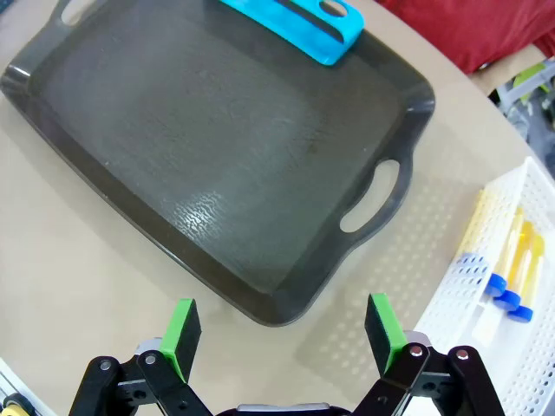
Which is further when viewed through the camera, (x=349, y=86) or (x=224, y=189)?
(x=349, y=86)

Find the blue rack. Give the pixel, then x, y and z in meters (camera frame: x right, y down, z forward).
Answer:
[290, 26], at (0.012, -0.181, 0.269)

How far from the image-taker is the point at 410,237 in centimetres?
28.6

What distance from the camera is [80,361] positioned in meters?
0.223

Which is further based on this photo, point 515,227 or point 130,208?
point 515,227

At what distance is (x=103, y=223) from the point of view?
24.5 centimetres

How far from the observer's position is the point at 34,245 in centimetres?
23.0

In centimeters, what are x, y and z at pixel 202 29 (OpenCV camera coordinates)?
(-7.8, -19.0, 28.0)

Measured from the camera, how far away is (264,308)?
0.784ft

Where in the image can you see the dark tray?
(216, 156)

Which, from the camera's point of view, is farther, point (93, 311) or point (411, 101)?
point (411, 101)

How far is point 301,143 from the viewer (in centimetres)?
27.7

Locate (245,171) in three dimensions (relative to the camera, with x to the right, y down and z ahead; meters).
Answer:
(-0.027, -0.036, 0.266)

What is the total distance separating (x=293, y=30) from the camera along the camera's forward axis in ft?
0.893

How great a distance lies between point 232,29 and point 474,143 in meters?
0.300

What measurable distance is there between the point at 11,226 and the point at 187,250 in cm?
18.9

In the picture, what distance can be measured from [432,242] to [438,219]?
0.081ft

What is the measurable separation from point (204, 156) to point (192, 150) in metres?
0.012

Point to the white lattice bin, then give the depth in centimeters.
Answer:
[473, 295], 22.0 centimeters

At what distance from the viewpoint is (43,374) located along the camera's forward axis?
213mm
